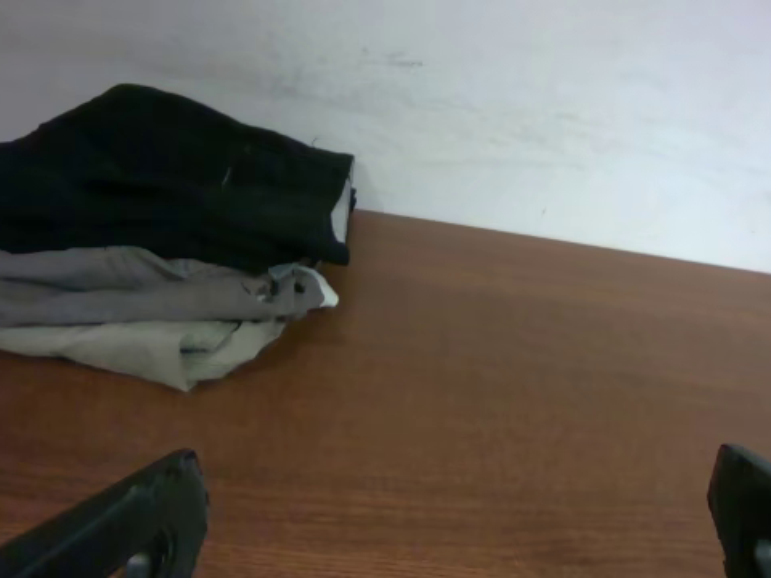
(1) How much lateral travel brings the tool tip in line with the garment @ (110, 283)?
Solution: 0.220 metres left
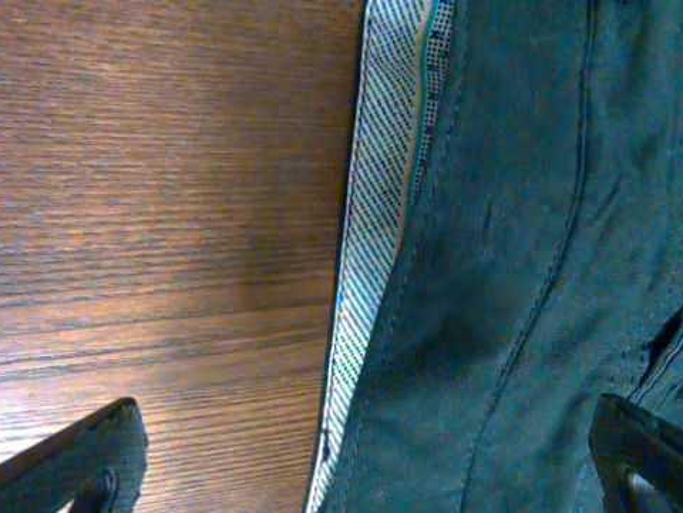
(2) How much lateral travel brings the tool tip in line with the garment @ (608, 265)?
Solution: 0.093 metres right
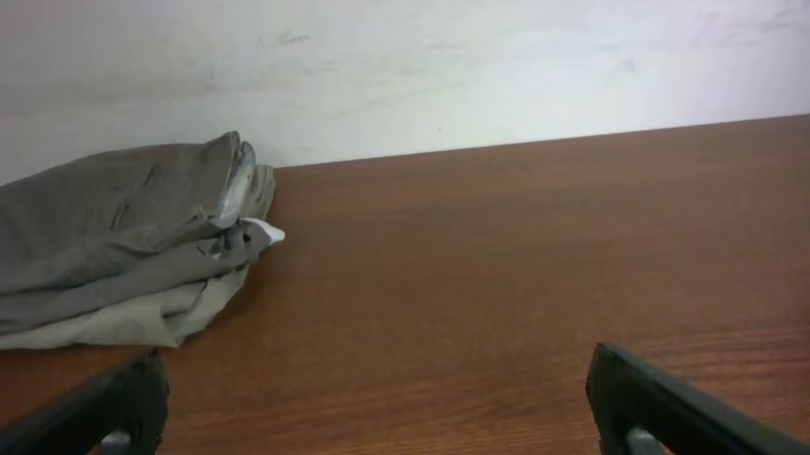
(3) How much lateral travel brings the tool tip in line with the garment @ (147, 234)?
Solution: 0.189 metres left
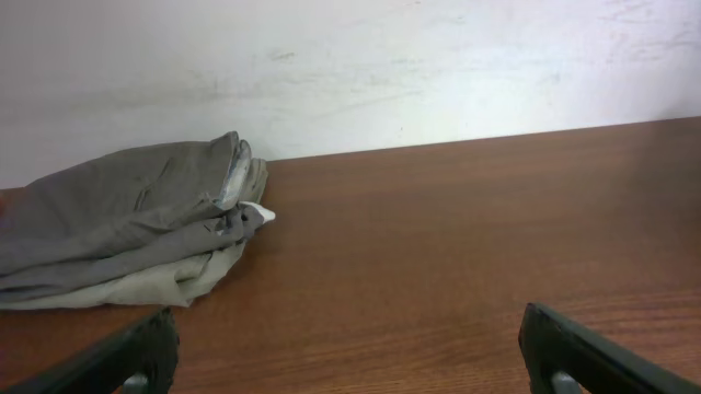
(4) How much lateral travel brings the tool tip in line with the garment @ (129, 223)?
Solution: 0.216 metres left
